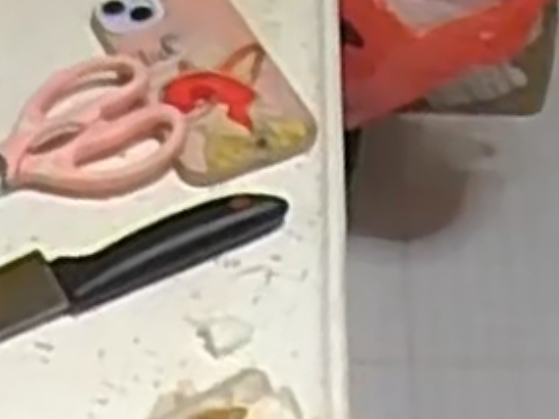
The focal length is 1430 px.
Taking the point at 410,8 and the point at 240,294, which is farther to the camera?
the point at 410,8

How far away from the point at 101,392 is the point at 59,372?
0.023 m

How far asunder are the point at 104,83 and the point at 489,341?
3.178ft

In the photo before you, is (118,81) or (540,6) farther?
(540,6)

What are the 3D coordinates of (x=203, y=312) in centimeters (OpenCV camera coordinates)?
(-3.8, 5.1, 71.4)

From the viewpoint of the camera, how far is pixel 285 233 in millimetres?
742

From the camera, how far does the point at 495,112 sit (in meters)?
1.899

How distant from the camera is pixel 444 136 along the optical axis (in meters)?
1.890

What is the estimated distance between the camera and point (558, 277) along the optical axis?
1.741 m

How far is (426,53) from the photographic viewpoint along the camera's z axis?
54.89 inches

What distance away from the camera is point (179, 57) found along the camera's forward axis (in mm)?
815

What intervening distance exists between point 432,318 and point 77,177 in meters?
0.979

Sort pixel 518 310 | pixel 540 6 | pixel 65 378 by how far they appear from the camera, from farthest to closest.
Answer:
pixel 518 310 → pixel 540 6 → pixel 65 378

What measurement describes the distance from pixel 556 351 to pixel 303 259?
1.001 meters

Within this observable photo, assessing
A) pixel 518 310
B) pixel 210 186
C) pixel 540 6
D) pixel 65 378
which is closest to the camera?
pixel 65 378

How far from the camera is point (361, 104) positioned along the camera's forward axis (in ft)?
4.761

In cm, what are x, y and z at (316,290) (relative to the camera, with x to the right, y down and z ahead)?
(1.8, 4.0, 73.1)

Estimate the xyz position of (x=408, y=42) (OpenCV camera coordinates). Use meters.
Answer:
(0.121, -0.159, 1.377)

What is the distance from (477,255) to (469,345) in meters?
0.120

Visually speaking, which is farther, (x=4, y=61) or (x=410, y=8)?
(x=410, y=8)

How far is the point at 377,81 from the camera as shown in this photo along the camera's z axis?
4.672 ft

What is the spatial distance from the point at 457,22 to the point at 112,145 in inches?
25.89

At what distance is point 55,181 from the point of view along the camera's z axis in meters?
0.758
